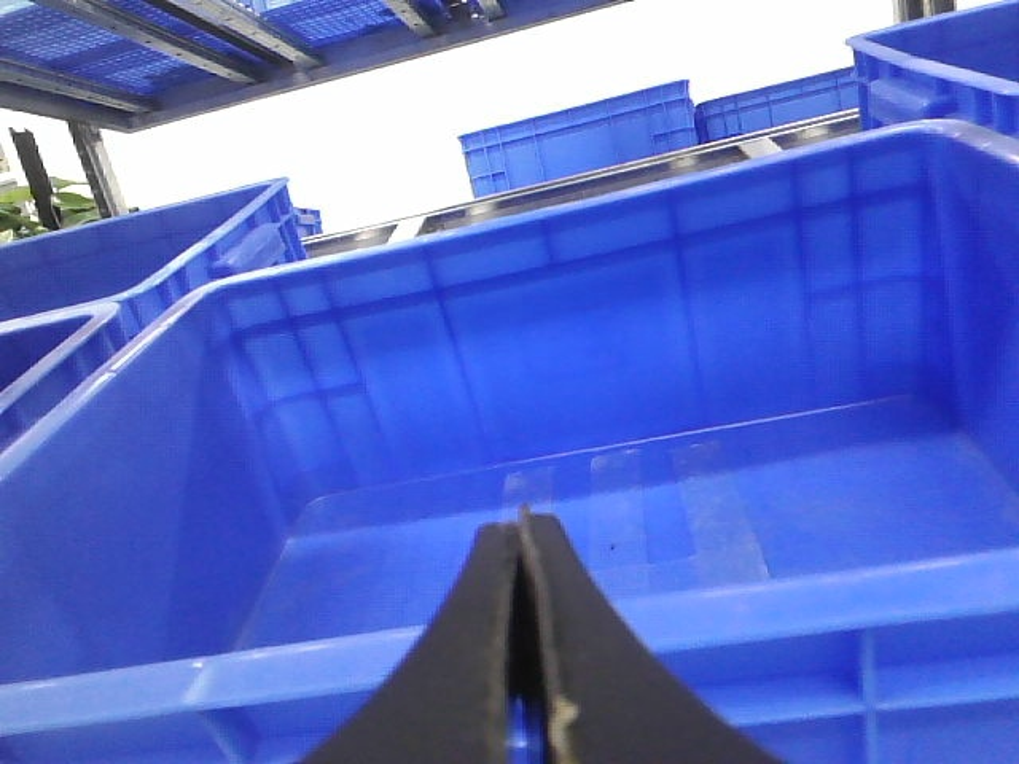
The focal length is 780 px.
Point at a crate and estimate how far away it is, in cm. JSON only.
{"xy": [645, 123], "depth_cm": 126.4}
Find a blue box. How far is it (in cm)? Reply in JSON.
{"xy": [929, 80], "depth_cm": 49.7}
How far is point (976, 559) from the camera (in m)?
0.148
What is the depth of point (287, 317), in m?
0.460
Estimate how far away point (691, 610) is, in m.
0.155
